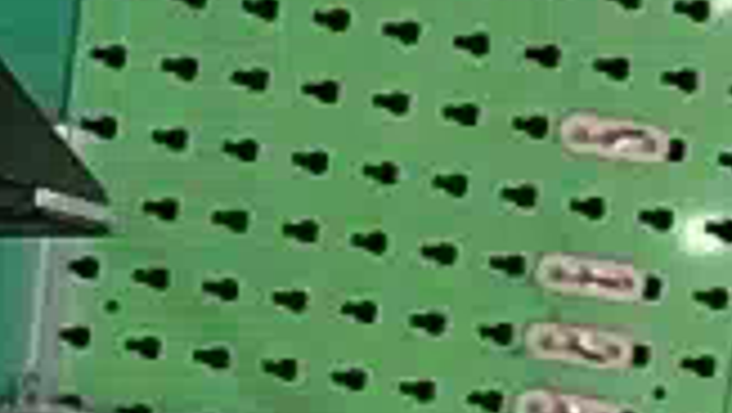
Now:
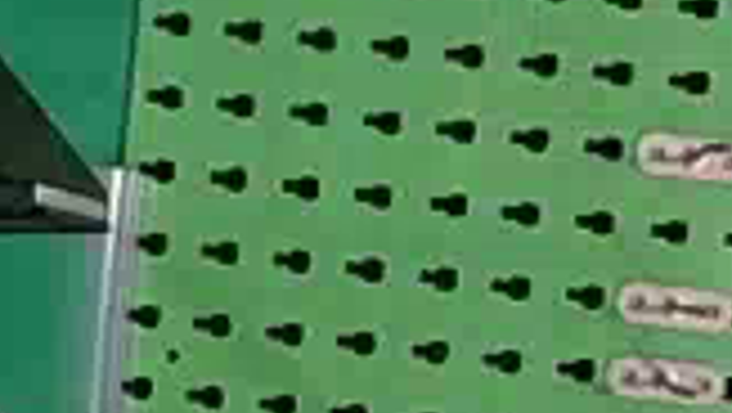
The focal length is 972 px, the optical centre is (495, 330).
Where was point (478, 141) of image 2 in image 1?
[412, 114]
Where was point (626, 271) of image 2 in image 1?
[546, 242]
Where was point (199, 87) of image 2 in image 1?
[144, 48]
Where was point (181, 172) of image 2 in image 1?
[124, 130]
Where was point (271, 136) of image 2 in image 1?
[212, 99]
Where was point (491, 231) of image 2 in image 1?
[421, 199]
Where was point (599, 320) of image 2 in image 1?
[519, 288]
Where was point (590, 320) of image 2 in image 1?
[511, 287]
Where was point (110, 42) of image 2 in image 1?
out of view
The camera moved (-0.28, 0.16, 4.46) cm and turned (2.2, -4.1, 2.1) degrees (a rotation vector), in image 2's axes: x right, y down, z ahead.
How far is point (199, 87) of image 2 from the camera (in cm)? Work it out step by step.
Match in image 1: (144, 48)
Lens distortion: small
With the camera's turn undone = (144, 48) rotated by (-2.2, 4.1, -2.1) degrees = (215, 105)
Parallax in y = 105 − 87 = 18 px
Pixels from centre = 105 − 330 = -225 px
Depth = (focal length × move down − pixels from centre × move ahead) / parallax = (972 × 0.16 − (-225) × 4.46) / 18 = (155.52 − (-1003.5)) / 18 = 1159.02 / 18 = 64.4 cm
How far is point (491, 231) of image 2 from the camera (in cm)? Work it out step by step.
Match in image 1: (421, 199)
Lens distortion: small
With the camera's turn undone = (421, 199) rotated by (-2.2, 4.1, -2.1) degrees = (487, 239)
Parallax in y = 239 − 231 = 8 px, too small to triangulate
Estimated depth ≈ 65.0 cm
